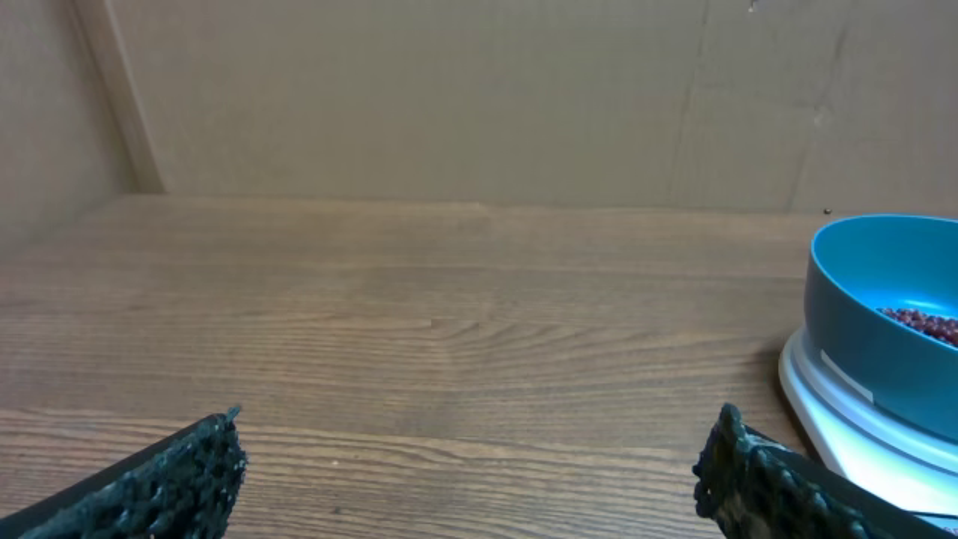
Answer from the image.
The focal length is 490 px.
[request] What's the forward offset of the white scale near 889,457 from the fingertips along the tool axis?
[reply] 0.116 m
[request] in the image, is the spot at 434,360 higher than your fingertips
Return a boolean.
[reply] true
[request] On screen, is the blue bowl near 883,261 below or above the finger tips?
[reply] above
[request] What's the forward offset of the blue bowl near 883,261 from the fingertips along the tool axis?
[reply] 0.235 m
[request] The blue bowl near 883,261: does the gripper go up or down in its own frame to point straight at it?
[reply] down
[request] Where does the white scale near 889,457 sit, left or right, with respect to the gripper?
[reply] right
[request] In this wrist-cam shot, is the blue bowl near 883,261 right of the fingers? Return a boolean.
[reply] true
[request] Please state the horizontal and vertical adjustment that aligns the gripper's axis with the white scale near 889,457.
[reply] right by 0.218 m, then down by 0.129 m
